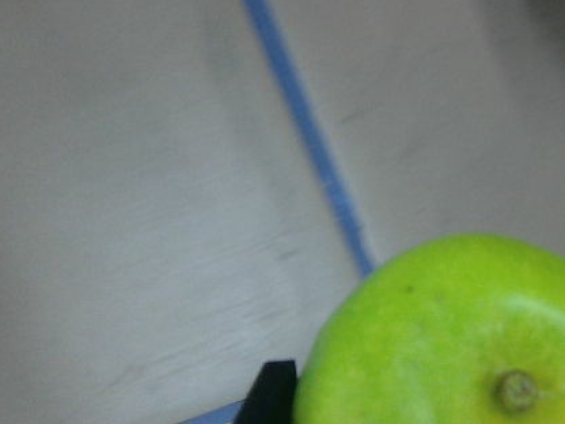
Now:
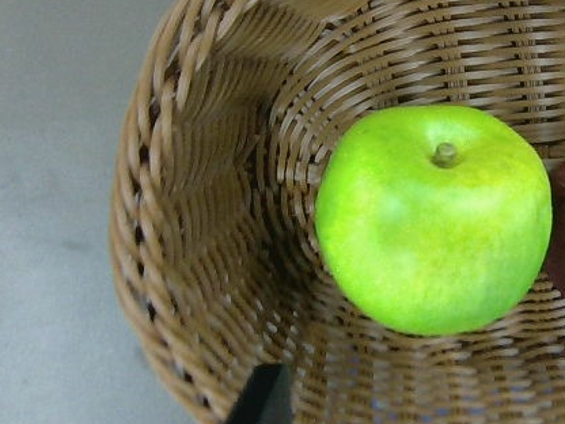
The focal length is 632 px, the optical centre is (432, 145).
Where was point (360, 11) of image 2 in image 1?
out of view
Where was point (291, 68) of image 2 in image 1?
out of view
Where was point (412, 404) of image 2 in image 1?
out of view
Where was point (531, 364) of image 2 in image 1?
out of view
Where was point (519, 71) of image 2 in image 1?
out of view
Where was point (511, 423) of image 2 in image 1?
out of view
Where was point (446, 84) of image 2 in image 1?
out of view
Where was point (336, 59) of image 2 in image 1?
out of view
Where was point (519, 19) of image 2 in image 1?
out of view
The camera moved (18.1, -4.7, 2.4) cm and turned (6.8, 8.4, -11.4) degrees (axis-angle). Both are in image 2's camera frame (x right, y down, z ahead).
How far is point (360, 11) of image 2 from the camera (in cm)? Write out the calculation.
Same point in image 1: out of view, so can't triangulate
Estimated depth: about 25.5 cm
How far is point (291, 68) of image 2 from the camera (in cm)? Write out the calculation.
Same point in image 1: out of view, so can't triangulate
Estimated depth: about 25.4 cm
